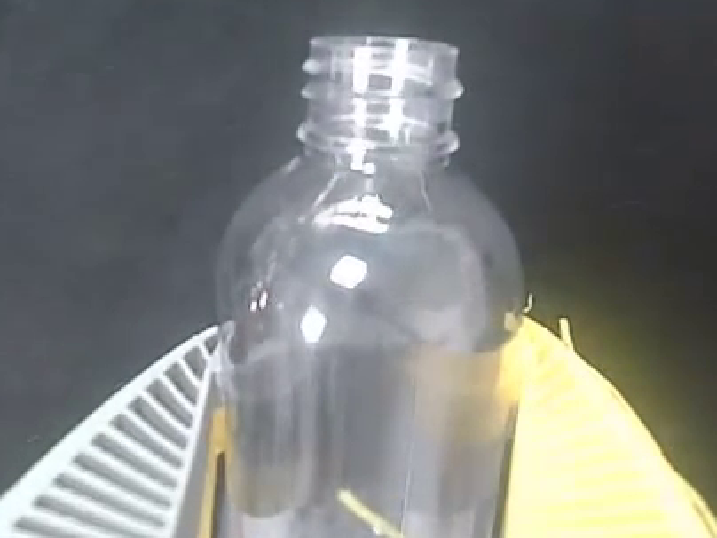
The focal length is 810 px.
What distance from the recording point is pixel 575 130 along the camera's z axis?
195 millimetres

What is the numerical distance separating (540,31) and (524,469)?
0.406 feet

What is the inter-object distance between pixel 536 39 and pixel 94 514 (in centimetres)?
14.9

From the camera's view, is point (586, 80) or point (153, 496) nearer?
point (153, 496)

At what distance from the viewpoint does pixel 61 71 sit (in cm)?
21.5

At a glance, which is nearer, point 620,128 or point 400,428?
point 400,428

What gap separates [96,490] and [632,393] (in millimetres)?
148

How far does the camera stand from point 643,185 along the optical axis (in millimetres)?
195

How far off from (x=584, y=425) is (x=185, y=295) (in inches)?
5.45

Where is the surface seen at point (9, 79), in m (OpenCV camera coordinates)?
(-0.095, -0.052, 0.218)

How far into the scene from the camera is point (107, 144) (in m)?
0.217

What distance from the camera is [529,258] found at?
202 millimetres

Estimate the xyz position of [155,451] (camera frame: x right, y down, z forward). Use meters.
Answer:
(-0.025, 0.023, 0.102)

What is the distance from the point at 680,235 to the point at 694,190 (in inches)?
0.44

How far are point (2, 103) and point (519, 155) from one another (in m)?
0.140

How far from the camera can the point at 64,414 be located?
0.235 metres

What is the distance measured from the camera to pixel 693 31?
0.609 feet

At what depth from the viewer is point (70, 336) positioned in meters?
0.230

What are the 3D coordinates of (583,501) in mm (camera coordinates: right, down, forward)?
(26, 27, 96)

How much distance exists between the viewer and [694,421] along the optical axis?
8.03 inches

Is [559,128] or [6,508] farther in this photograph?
[559,128]
